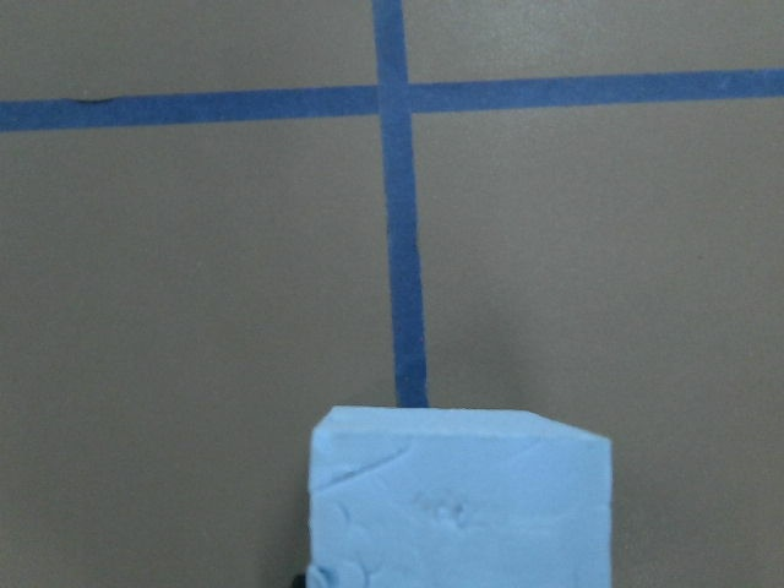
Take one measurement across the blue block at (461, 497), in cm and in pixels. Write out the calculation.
Physical span ≈ 6.0 cm
Edge pixels: (311, 497), (610, 497)
Span in pixels = 610 − 311 = 299 px
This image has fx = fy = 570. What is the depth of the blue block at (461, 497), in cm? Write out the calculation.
Distance from the camera = focal length × physical span ÷ span in pixels = 570 × 6.0 ÷ 299 = 11.4 cm
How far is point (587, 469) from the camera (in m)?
0.115
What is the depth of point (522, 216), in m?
0.182
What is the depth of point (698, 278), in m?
0.182
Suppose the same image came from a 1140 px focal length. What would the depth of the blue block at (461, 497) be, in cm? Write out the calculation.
Distance from the camera = focal length × physical span ÷ span in pixels = 1140 × 6.0 ÷ 299 = 22.9 cm
